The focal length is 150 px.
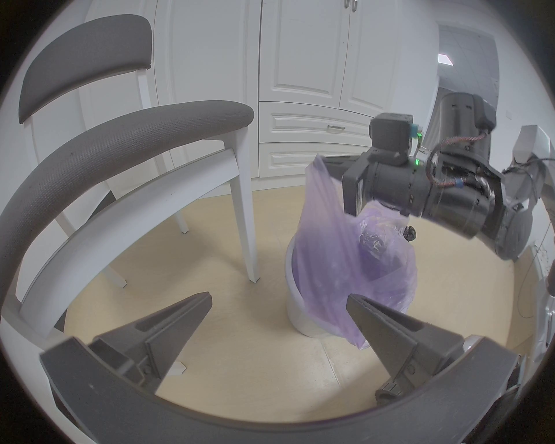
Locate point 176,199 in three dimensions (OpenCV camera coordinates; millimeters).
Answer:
(-102, -23, 133)

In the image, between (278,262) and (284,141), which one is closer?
(278,262)

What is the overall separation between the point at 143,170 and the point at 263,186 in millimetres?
614

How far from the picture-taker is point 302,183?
87.9cm

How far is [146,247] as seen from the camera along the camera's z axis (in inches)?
19.49

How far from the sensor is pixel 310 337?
32.7 cm

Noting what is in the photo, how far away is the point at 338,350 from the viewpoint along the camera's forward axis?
296 mm

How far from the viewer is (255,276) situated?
411 mm

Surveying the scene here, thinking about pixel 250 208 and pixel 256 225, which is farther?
pixel 256 225

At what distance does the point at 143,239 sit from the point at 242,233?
0.574 meters

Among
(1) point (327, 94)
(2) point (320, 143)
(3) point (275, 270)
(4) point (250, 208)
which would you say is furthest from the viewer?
(2) point (320, 143)

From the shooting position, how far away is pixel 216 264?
0.477m

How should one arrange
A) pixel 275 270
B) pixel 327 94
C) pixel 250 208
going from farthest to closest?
pixel 327 94
pixel 275 270
pixel 250 208

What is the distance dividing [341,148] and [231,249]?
2.548 ft

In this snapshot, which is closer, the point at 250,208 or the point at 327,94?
the point at 250,208

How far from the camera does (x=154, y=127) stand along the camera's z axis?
0.071m

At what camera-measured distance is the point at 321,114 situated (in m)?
0.595

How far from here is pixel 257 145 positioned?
2.088 ft

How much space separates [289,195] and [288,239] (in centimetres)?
30.7

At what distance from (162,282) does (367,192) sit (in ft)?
1.956

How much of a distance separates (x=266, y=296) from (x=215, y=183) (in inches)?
14.12

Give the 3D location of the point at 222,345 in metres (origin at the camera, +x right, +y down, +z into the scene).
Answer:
(-0.141, 0.314, 0.299)

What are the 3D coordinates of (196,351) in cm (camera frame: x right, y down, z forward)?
(-20.6, 33.0, 27.9)
